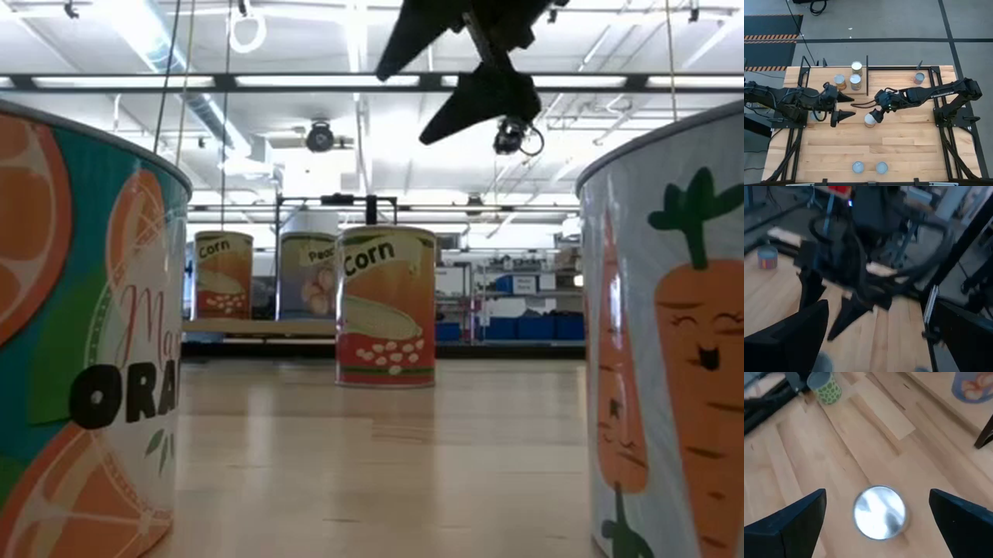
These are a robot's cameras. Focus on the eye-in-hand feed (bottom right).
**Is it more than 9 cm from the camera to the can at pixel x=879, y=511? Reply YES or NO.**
YES.

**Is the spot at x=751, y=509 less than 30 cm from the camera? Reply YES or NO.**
NO.

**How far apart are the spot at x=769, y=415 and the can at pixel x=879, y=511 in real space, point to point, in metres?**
Approx. 0.450 m.

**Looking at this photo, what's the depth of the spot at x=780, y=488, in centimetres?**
Approx. 38.3 cm.

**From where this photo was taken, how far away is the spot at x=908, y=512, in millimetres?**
Approx. 287 mm.

